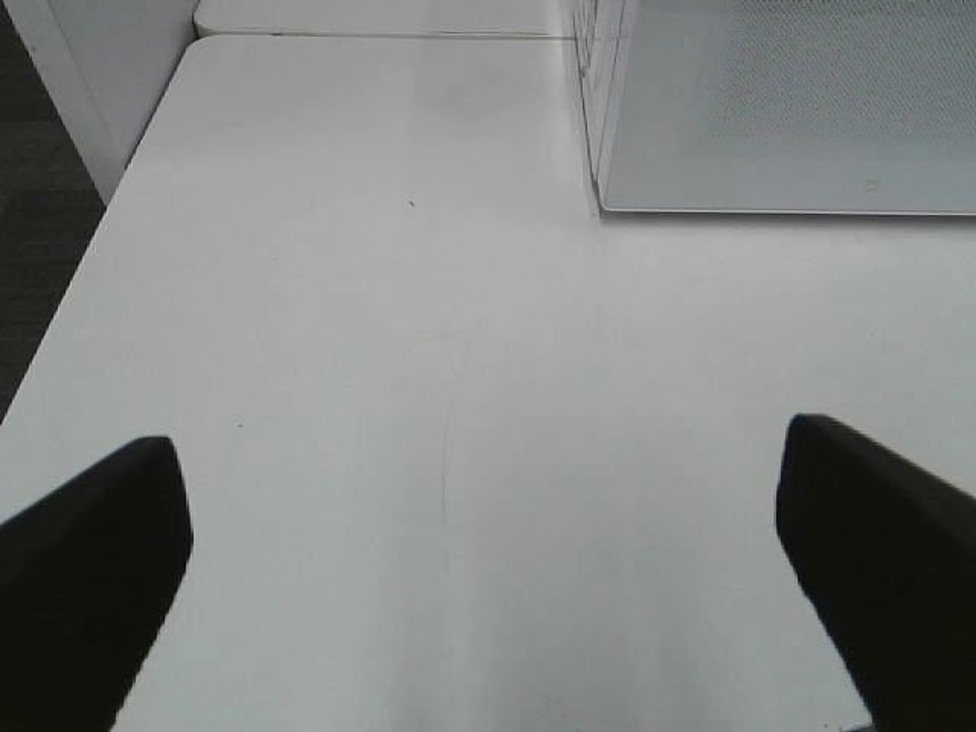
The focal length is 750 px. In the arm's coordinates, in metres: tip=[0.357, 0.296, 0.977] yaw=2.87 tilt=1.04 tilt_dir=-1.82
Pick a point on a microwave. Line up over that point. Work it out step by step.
Microwave: pixel (726, 105)
Spot straight below the gripper: below the picture
Offset right in the picture ~ 0.141 m
Offset up in the picture ~ 0.335 m
Picture right, in the arm's axes = (cos(yaw), sin(yaw)) = (cos(2.87), sin(2.87)) = (-0.963, 0.268)
Picture up, in the arm's axes = (-sin(yaw), cos(yaw)) = (-0.268, -0.963)
Move = offset right * picture right + offset up * picture up = 0.141 * (-0.963, 0.268) + 0.335 * (-0.268, -0.963) = (-0.226, -0.285) m
Goal = tip + move = (0.357, 0.296) + (-0.226, -0.285) = (0.131, 0.011) m
Distance to move = sqrt((-0.226)**2 + (-0.285)**2) = 0.364 m
Lined up before moving (within 0.02 m)? 0.364 >= 0.02, so no
